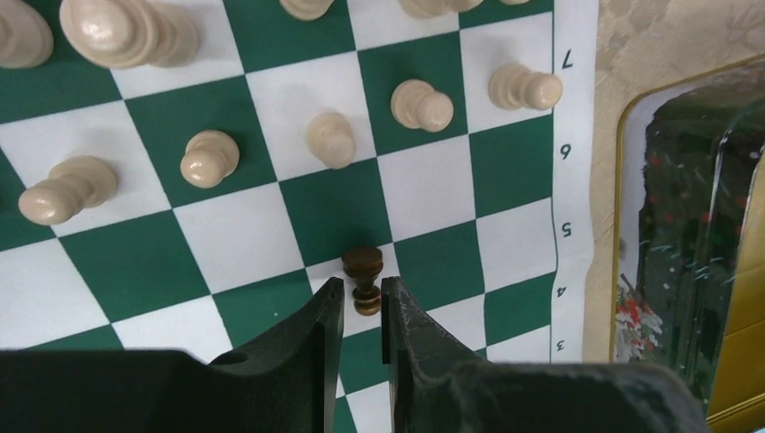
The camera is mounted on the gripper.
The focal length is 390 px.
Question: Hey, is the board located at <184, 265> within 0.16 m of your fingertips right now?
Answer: yes

